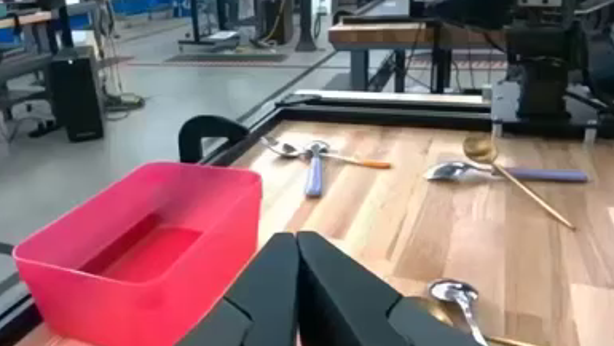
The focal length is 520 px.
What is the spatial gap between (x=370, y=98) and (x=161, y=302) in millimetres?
598

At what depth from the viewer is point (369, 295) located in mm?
76

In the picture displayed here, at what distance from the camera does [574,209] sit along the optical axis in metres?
0.510

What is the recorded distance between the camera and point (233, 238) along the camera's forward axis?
393 millimetres

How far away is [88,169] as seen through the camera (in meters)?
2.905

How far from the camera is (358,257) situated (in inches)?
17.39

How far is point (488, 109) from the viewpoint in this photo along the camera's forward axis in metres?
0.753

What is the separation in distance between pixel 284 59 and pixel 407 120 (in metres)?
4.384

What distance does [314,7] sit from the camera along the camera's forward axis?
4.903 metres

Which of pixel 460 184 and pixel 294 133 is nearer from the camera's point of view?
pixel 460 184

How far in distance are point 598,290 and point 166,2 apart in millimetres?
5715

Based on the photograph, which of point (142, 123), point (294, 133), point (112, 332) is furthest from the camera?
point (142, 123)

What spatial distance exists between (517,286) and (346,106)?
1.560ft

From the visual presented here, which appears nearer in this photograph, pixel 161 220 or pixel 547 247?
pixel 547 247

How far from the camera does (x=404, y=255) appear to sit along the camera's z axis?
44.3 centimetres

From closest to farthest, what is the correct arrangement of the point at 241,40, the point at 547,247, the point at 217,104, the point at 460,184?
the point at 547,247
the point at 460,184
the point at 217,104
the point at 241,40

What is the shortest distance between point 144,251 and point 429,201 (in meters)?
0.283

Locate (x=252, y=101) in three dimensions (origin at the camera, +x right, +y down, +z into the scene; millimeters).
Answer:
(-427, -554, 3972)

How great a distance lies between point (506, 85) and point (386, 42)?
1055mm

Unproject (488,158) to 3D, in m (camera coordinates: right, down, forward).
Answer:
(0.209, -0.017, 0.625)

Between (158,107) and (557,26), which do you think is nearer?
(557,26)

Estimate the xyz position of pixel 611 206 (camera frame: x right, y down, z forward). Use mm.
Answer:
(282, 31, 511)

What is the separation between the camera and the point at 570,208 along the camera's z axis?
0.510m
